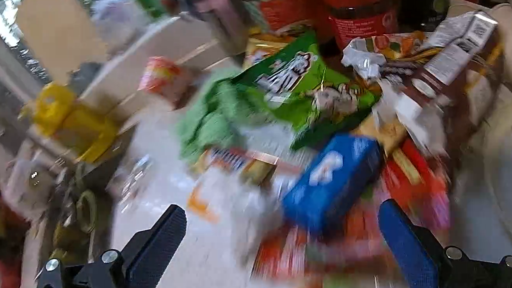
1. As seen in the frame, should the blue box at [333, 184] be carried up or down to reach the green packet?
up
2. Is the blue box at [333, 184] too wide for the robot's fingers, which open to 2 centimeters? Reply YES or NO.
YES
3. Must the blue box at [333, 184] go left or right to be in the horizontal centre of the picture?
left
